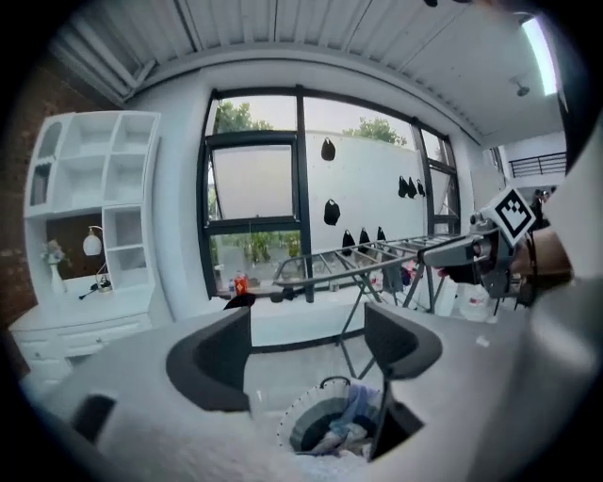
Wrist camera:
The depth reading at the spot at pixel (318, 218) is 1.3 m.
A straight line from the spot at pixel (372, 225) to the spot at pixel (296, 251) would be 0.8 m long.
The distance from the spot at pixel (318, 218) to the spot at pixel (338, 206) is 0.2 m.
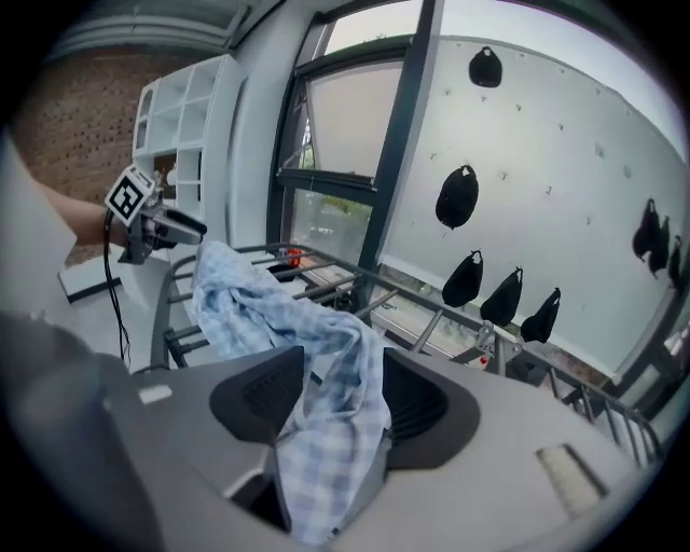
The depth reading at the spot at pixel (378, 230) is 0.7 m.
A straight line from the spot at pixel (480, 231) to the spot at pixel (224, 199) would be 1.6 m long.
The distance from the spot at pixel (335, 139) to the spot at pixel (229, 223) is 1.0 m.
